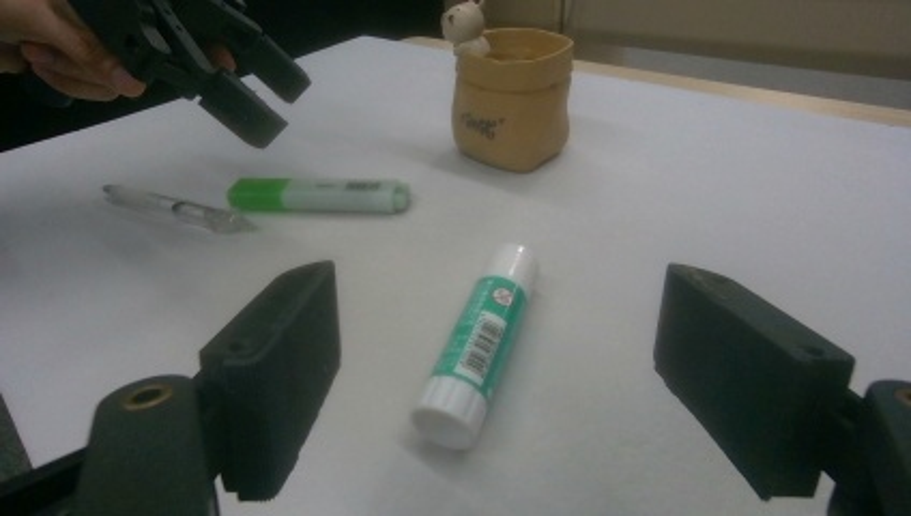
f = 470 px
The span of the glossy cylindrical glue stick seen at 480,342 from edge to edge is 2.4 centimetres.
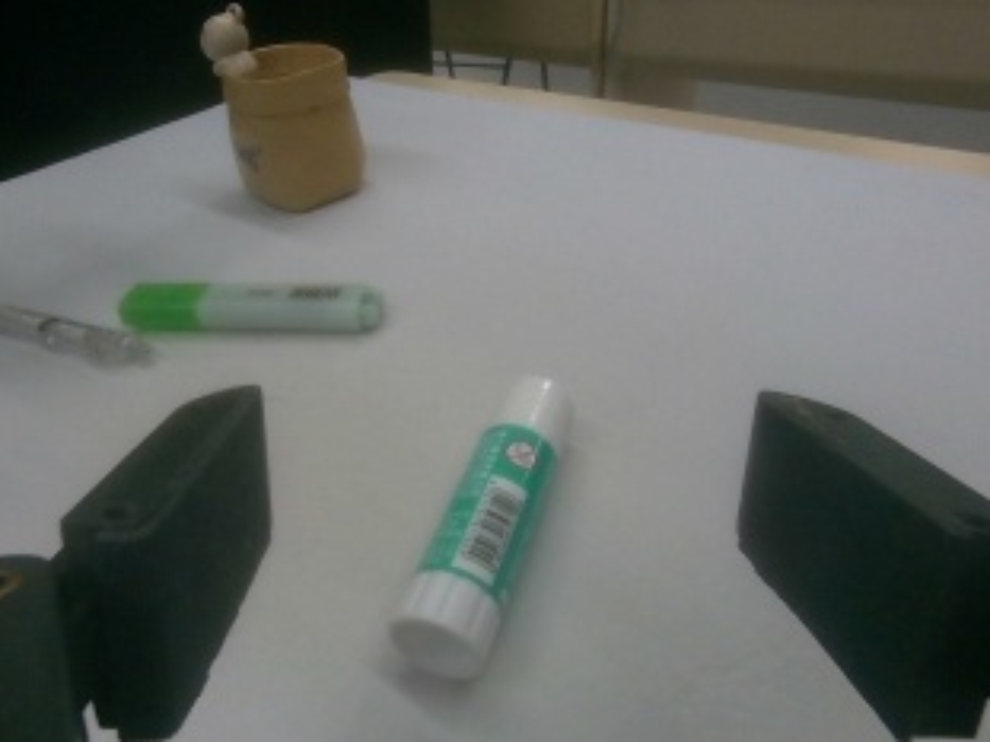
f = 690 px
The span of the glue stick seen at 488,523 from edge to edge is 2.2 centimetres.
